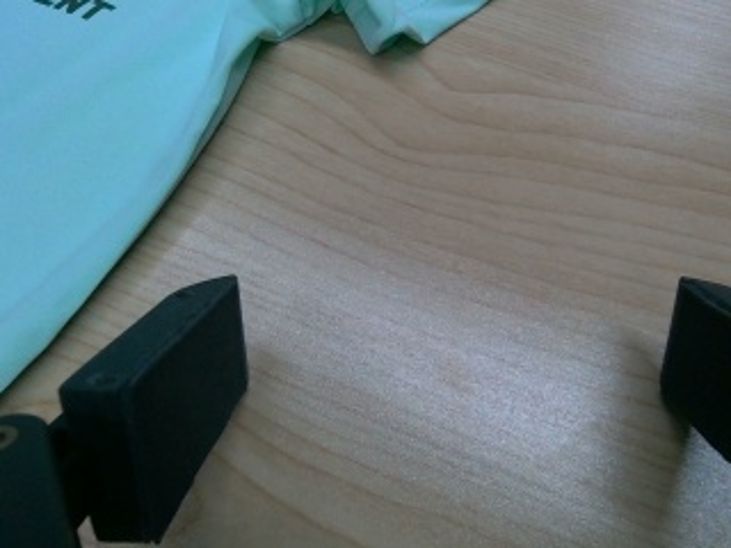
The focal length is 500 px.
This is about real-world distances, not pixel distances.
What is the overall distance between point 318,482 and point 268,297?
0.134ft

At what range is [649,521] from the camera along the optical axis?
0.09 m

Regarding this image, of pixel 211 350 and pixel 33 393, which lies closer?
pixel 211 350

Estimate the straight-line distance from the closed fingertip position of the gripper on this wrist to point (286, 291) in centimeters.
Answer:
3.7

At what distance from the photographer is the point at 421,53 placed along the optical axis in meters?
0.15

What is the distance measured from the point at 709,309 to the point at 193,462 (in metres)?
0.08

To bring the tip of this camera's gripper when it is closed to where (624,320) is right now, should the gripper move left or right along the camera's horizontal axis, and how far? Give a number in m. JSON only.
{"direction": "right", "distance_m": 0.037}

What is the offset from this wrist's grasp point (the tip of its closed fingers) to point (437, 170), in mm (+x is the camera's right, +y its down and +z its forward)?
(-1, -33, 14)

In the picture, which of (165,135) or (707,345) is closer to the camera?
(707,345)

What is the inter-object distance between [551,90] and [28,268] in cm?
13.9

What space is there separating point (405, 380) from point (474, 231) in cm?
3.9

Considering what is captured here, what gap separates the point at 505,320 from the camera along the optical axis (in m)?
0.10

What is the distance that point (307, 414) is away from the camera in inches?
3.94

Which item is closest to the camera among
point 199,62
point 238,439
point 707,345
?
point 707,345

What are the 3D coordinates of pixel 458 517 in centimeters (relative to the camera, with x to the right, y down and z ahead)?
(1.7, 4.4, 8.9)

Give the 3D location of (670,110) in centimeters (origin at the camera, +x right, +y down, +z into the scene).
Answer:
(8.4, -4.5, 12.8)

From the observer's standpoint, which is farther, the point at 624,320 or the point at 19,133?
the point at 19,133

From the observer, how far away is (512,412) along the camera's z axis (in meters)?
0.10

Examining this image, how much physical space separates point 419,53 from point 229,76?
0.180 ft

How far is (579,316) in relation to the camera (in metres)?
0.10

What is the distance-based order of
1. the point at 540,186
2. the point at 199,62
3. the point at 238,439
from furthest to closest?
1. the point at 199,62
2. the point at 540,186
3. the point at 238,439

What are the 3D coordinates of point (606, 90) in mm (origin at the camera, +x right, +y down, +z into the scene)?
(68, -52, 133)

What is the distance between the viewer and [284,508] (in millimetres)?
93

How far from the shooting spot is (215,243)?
0.12 metres

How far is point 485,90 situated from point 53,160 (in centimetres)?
11.6

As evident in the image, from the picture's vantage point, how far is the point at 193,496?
0.10 meters

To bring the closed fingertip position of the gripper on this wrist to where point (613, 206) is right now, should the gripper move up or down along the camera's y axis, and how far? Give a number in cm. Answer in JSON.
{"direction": "up", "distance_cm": 2.3}
